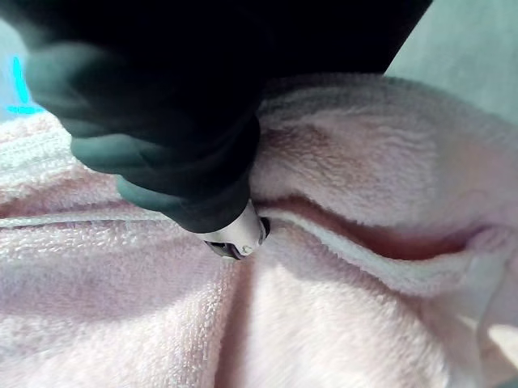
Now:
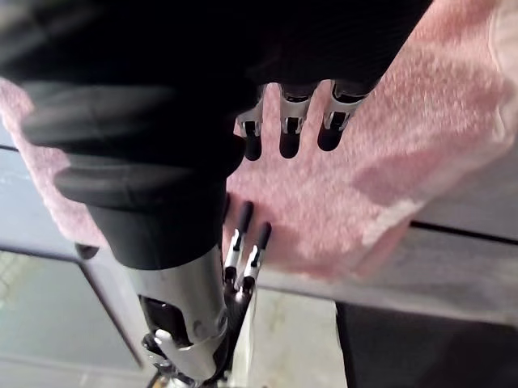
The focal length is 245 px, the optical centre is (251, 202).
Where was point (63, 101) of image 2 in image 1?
moved
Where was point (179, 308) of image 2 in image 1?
on the gripper
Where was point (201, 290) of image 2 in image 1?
on the gripper
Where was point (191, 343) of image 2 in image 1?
on the gripper
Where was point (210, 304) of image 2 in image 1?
on the gripper
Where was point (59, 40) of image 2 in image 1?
on the gripper
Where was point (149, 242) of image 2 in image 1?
on the gripper
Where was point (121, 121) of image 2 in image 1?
on the gripper
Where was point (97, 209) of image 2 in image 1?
on the gripper
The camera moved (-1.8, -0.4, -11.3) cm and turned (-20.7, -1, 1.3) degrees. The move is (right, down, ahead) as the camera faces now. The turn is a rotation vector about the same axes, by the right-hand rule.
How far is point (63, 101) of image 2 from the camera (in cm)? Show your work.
Match in image 1: it moved, so can't triangulate
Depth by eye ≈ 4.5 cm
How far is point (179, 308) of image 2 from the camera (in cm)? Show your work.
Match in image 1: it moves with the camera, so can't triangulate
Depth by eye ≈ 8.6 cm
